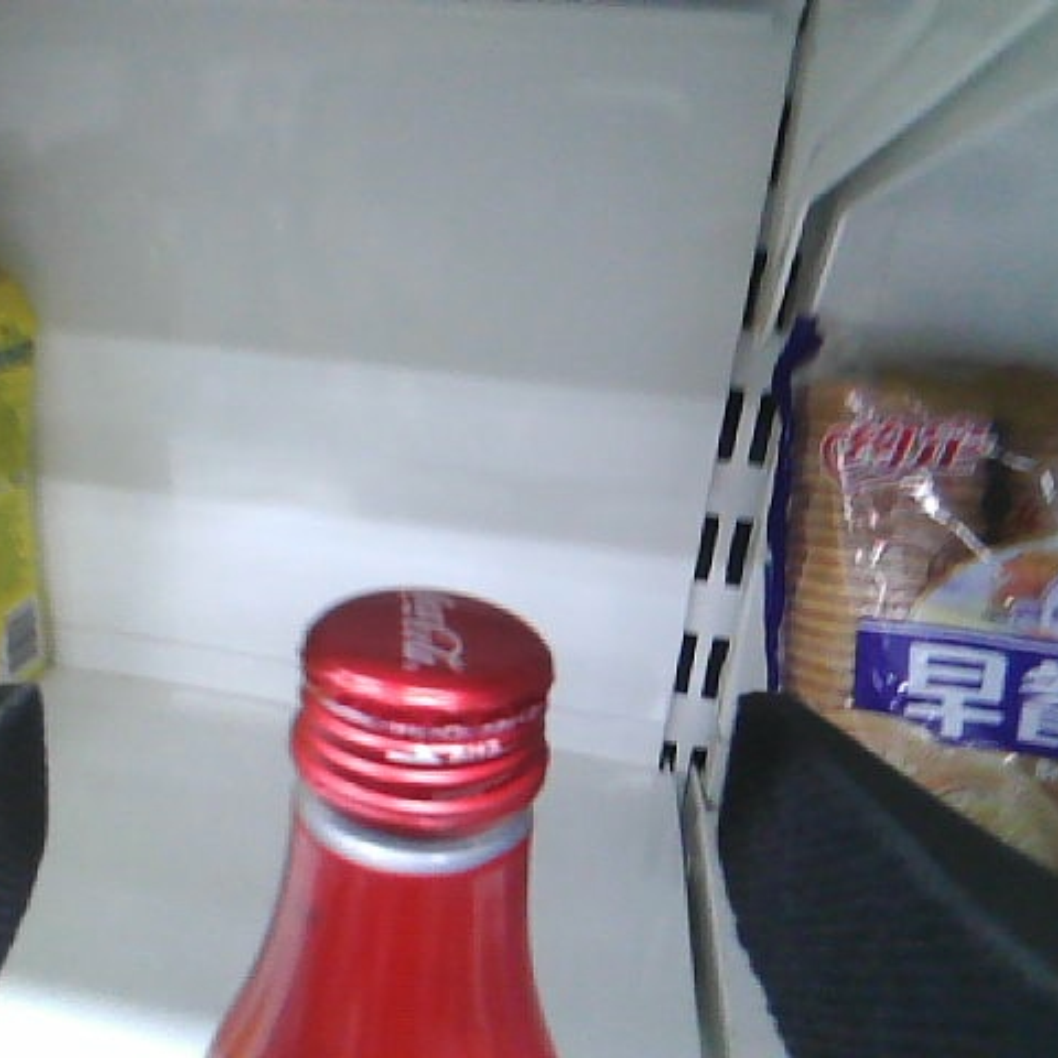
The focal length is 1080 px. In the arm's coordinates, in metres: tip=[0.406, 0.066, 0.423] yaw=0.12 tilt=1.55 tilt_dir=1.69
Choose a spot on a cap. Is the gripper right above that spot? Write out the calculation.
Cap: pixel (428, 695)
Going straight down, the gripper lands at: (397, 762)
Error right in the image ≈ 0.002 m
Error up in the image ≈ -0.012 m (as if seen from straight overhead; perspective puts the point's pixel above the landing spot)
Image right, in the arm's axes = (cos(yaw), sin(yaw)) = (cos(0.12), sin(0.12)) = (0.993, 0.120)
Image up, in the arm's axes = (-sin(yaw), cos(yaw)) = (-0.120, 0.993)
Move = error right × image right + error up × image up = 0.002 × (0.993, 0.120) + (-0.012) × (-0.120, 0.993) = (0.003, -0.012) m
Target = tip + move = (0.406, 0.066) + (0.003, -0.012) = (0.409, 0.054) m
Distance to move = √(0.003² + (-0.012)²) = 0.012 m
Lined up (within 0.02 m)? 0.012 < 0.02, so yes
